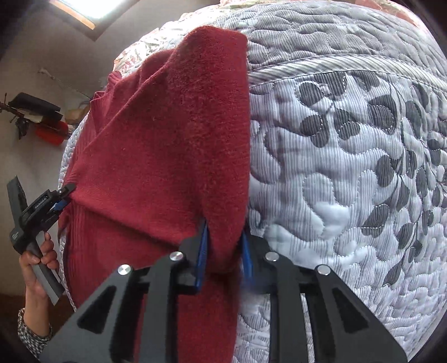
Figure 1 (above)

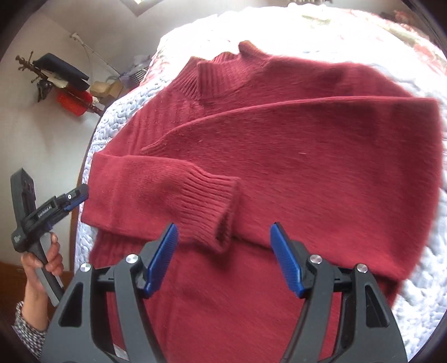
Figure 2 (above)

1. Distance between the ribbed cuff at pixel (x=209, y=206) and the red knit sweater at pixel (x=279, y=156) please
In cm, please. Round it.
~8cm
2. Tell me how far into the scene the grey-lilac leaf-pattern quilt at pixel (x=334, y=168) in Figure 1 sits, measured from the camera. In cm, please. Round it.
~8cm
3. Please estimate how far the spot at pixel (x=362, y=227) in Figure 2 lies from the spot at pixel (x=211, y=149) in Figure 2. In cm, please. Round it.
~17cm
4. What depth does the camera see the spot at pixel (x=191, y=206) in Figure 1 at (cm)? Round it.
~13cm
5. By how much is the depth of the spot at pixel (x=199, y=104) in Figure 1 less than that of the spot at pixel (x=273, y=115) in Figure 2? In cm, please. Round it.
6cm
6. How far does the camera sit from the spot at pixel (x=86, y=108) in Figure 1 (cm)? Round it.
~159cm
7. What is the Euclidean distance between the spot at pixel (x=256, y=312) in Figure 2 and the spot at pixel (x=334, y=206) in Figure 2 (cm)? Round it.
~13cm
